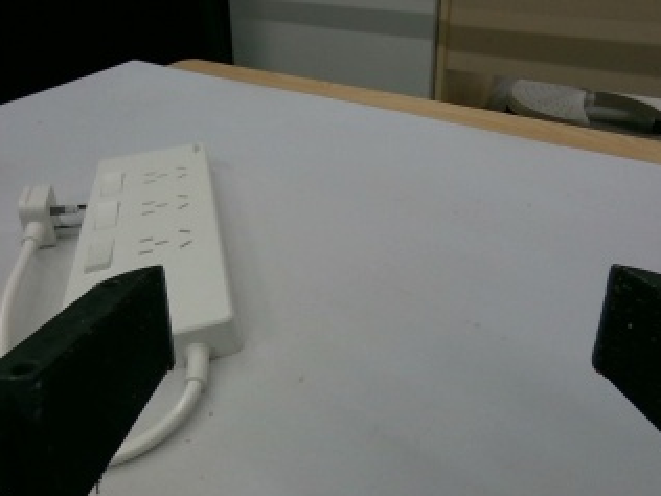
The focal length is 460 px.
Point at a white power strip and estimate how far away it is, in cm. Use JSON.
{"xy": [151, 216], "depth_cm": 29.4}
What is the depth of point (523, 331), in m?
0.235
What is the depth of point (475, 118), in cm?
49.3
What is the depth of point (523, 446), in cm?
18.7
